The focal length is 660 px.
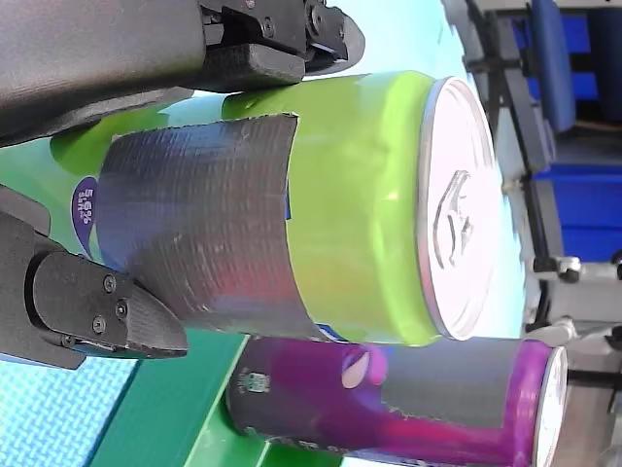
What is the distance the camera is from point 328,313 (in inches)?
4.88

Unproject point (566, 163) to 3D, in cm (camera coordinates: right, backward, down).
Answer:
(138.6, -268.6, -47.2)

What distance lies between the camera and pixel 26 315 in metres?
0.10

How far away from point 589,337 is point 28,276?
2.22m

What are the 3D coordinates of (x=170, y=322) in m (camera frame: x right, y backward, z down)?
(-0.021, -0.144, 0.012)

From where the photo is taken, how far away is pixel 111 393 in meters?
0.24

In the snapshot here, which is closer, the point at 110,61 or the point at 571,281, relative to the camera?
the point at 110,61

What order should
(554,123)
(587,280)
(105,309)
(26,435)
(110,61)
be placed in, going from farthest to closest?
(587,280) > (554,123) > (26,435) > (105,309) > (110,61)

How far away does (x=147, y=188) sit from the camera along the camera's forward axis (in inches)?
5.31

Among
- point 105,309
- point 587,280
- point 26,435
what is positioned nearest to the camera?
point 105,309

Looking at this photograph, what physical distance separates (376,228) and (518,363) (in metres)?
0.15

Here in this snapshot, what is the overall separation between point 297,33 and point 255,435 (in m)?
0.21

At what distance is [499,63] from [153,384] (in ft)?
6.67

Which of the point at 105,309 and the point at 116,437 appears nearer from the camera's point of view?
the point at 105,309

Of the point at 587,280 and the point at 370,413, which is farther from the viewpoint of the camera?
the point at 587,280

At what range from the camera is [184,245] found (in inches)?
5.17

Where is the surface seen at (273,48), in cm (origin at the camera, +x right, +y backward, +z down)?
(0.2, -12.4, -4.3)

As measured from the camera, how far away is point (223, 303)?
0.14 m

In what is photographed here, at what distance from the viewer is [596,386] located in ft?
7.84

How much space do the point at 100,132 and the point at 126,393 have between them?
0.409 ft

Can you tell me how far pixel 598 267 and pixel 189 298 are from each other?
2293 mm

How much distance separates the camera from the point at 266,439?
29.3 cm

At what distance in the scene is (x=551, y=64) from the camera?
1690mm
